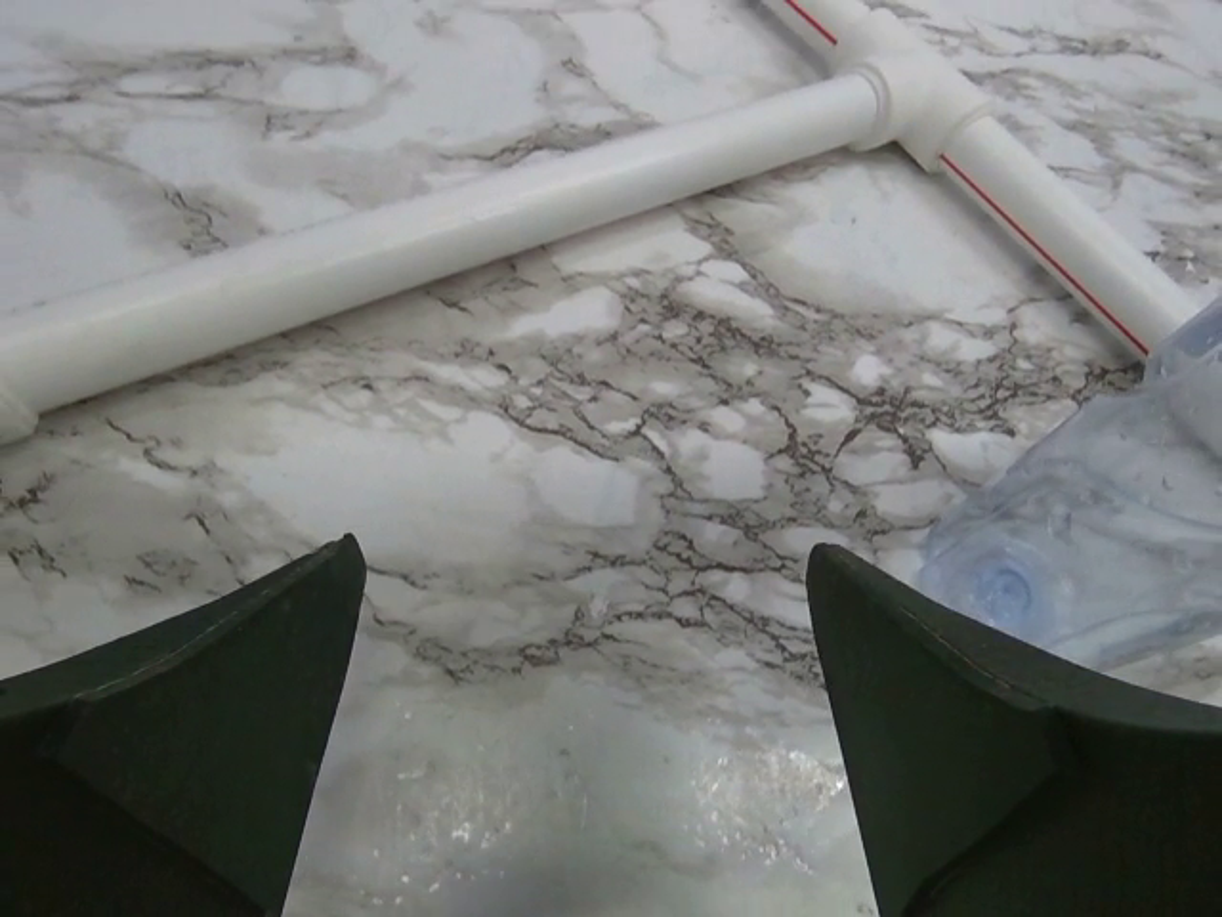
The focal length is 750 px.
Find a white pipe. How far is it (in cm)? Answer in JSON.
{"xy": [73, 348], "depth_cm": 18.5}
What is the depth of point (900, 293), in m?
0.280
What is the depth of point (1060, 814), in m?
0.066
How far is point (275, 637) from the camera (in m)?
0.112
